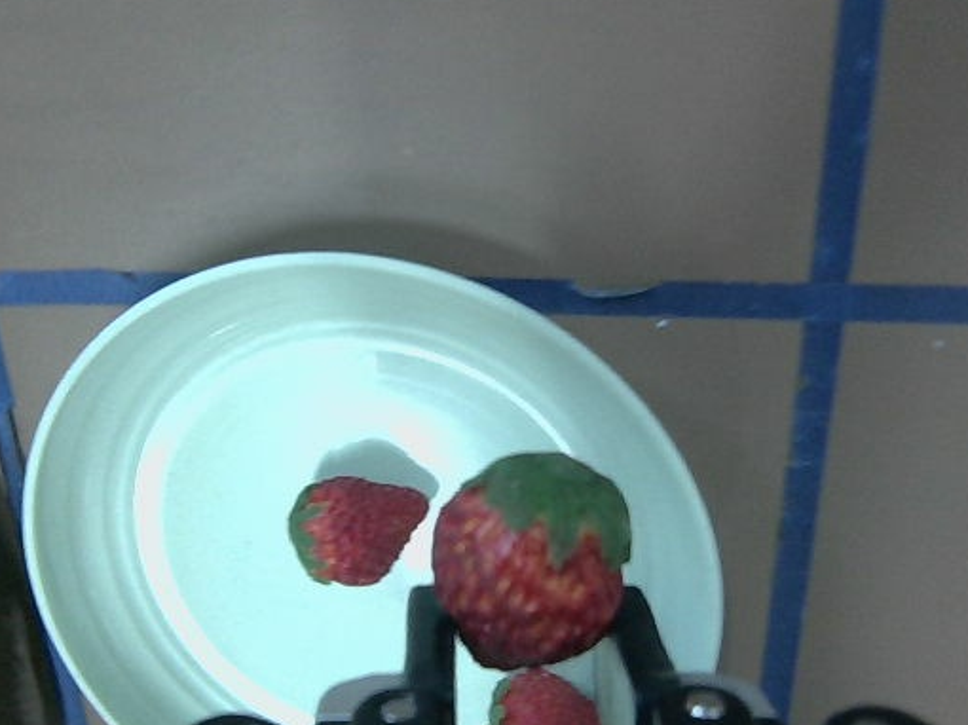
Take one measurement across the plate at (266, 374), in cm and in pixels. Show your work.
Real size ≈ 17.3 cm
Opposite edges: (25, 539), (665, 432)
Apparent size = √((665 - 25)² + (539 - 432)²) = 649 px
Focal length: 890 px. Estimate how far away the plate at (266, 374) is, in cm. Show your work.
Distance = focal length × real size / apparent size = 890 × 17.3 / 649 = 23.7 cm
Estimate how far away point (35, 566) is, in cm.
24.5
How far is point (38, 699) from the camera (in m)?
0.304
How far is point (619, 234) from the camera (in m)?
0.217
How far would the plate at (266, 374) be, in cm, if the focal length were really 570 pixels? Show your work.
Distance = focal length × real size / apparent size = 570 × 17.3 / 649 = 15.2 cm
